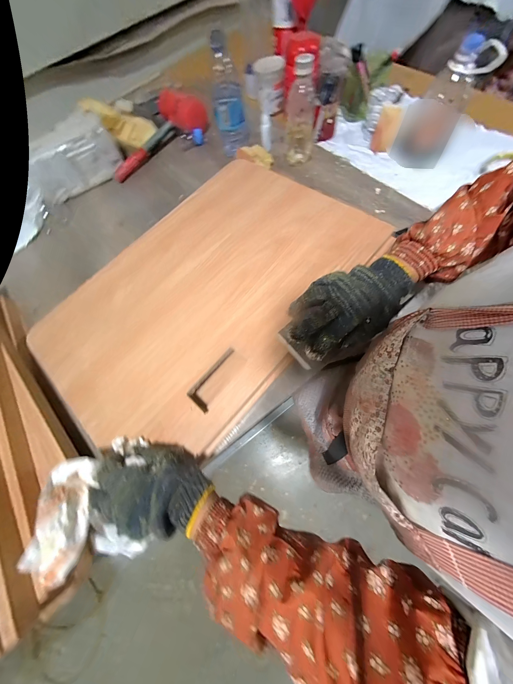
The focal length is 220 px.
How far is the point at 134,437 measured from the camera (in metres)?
0.306

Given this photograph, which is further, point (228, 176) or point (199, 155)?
point (199, 155)

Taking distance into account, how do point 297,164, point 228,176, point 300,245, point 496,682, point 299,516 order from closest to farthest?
point 496,682 < point 300,245 < point 228,176 < point 297,164 < point 299,516

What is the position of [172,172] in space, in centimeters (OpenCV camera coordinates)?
(-22.1, -44.7, 58.2)

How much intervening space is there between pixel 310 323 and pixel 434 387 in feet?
0.488

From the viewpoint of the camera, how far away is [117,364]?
34.0 centimetres

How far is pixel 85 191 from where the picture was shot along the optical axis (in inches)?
23.14

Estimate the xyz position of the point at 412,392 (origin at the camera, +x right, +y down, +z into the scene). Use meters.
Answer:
(0.138, 0.045, 0.195)

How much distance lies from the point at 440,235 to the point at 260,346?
25.9 centimetres

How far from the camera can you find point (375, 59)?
510mm

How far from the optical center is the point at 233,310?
14.30 inches

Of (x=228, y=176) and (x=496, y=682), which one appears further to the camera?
(x=228, y=176)

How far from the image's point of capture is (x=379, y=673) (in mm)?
144

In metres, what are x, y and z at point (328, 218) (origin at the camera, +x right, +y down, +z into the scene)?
(0.133, -0.230, 0.411)

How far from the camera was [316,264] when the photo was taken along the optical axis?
0.379 m

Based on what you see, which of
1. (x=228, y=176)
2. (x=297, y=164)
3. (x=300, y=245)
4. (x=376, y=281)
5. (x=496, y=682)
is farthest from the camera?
(x=297, y=164)

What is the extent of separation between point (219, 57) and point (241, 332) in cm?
55.1

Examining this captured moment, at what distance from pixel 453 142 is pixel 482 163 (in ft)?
0.254

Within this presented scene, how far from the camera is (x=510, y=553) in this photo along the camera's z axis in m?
0.127

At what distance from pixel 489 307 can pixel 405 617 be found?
23.8cm

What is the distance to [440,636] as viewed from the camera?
146 mm

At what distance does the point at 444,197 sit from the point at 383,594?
2.109ft
